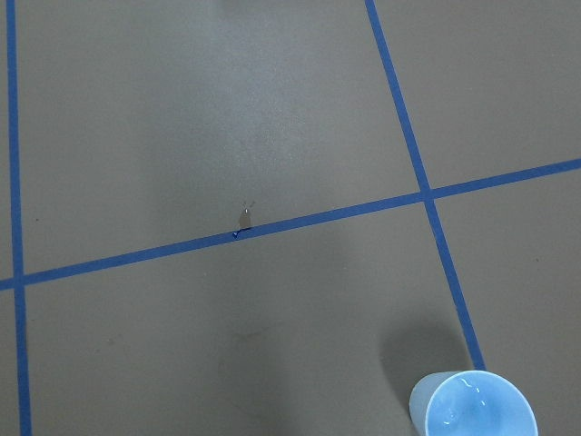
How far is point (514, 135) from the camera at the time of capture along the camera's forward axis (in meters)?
0.437

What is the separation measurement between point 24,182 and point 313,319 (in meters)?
0.319

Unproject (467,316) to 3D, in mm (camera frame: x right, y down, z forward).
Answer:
(165, 93, 390)

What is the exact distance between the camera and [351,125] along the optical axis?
1.440 feet

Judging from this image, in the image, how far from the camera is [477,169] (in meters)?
0.428

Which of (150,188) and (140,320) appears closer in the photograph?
(140,320)

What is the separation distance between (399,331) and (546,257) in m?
0.162

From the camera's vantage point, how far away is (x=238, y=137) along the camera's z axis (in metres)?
0.434

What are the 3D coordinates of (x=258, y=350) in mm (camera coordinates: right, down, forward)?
(-29, 122, 381)

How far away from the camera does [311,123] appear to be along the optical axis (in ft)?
1.440

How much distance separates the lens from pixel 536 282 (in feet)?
1.306

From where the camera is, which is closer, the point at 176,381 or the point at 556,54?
the point at 176,381

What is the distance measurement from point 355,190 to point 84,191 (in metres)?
0.271

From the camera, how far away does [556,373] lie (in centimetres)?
37.7

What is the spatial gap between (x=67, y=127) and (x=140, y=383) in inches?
10.58

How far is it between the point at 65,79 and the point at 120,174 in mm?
130

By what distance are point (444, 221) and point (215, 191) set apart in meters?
0.229

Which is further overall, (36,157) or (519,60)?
(519,60)

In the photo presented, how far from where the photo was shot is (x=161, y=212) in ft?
1.356

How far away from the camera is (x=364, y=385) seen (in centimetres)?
37.3

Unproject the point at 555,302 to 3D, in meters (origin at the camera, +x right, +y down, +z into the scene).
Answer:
(0.249, 0.082, 0.393)

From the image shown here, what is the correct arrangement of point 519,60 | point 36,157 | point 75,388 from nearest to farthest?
point 75,388, point 36,157, point 519,60

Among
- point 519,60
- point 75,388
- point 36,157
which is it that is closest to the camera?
point 75,388
